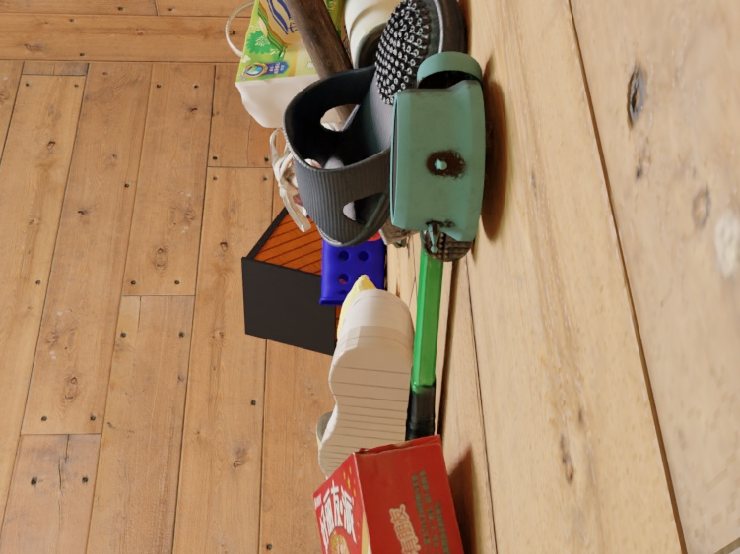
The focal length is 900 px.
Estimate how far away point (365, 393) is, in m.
0.82
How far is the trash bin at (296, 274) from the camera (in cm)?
134.5
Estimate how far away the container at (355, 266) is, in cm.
118.7
